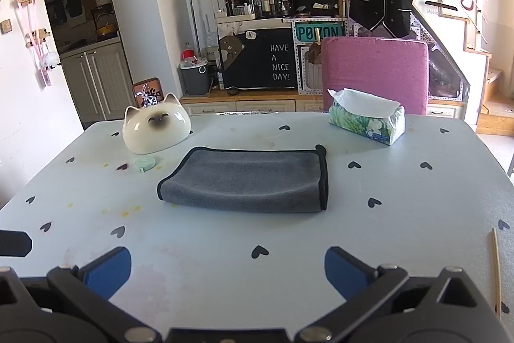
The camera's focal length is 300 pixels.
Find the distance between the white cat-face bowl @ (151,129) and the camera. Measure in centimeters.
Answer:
approximately 67.8 cm
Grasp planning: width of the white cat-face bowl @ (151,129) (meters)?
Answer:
approximately 0.108 m
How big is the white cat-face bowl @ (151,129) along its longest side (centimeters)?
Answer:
approximately 16.8 cm
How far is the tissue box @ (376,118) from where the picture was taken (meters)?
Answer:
approximately 0.569 m
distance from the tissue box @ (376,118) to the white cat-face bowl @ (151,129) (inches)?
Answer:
approximately 19.9 in
